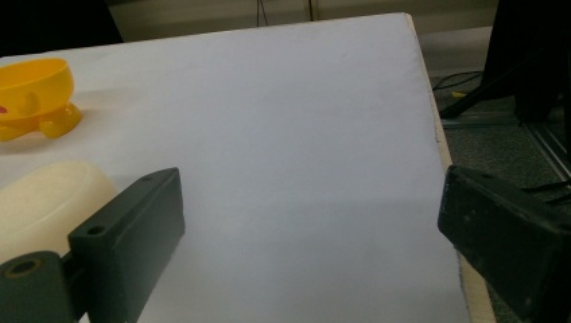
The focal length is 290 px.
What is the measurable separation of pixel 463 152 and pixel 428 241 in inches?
51.74

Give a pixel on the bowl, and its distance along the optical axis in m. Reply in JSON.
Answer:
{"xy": [30, 94], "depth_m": 0.253}

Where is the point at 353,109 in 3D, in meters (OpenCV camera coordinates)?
(0.054, -0.040, 0.230)

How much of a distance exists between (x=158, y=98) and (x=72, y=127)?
88mm

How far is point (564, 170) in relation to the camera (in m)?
1.088

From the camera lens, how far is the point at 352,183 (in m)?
0.172

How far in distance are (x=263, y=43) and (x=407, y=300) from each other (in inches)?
13.39

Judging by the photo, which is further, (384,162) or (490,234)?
(384,162)

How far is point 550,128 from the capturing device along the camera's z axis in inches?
49.21

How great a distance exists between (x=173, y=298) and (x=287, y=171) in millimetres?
95

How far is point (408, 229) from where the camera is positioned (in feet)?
0.472

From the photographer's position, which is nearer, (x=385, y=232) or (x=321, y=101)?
(x=385, y=232)

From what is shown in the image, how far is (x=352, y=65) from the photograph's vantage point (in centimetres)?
28.8

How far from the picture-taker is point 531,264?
61mm

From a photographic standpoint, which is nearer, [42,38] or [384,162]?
[384,162]

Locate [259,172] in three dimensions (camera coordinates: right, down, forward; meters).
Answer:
(-0.017, 0.008, 0.193)

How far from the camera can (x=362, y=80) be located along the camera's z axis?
0.263 metres

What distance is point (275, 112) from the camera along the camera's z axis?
246 mm
